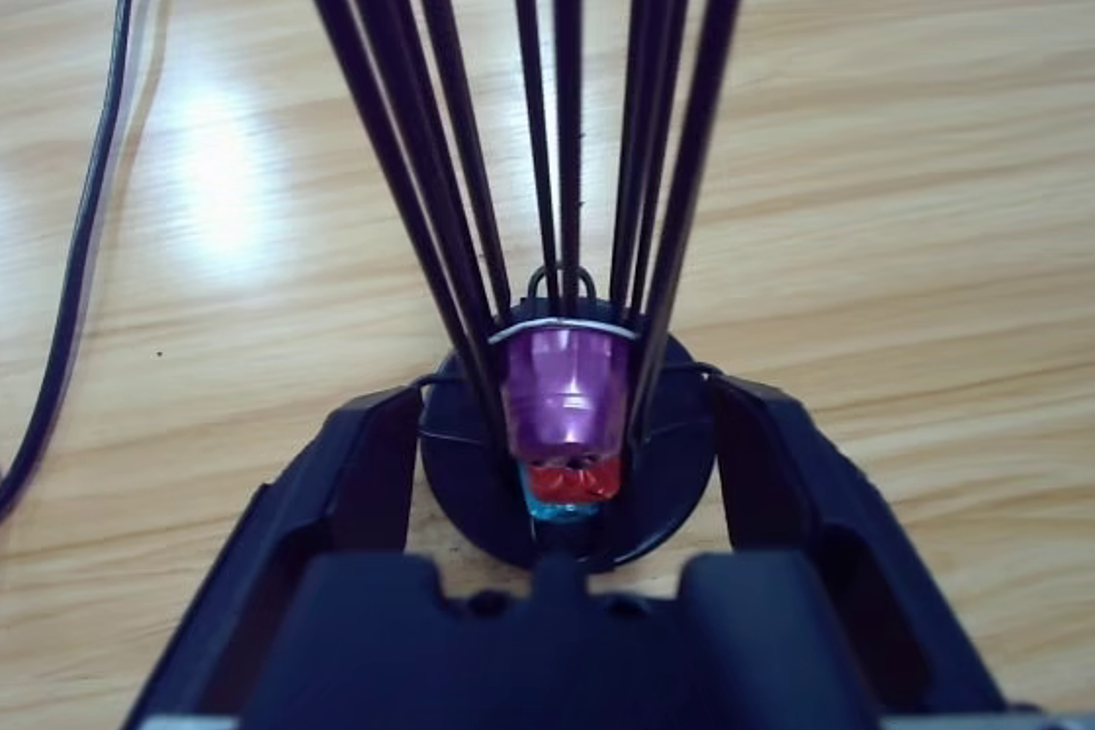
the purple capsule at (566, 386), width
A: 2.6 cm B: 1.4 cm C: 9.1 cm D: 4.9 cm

A

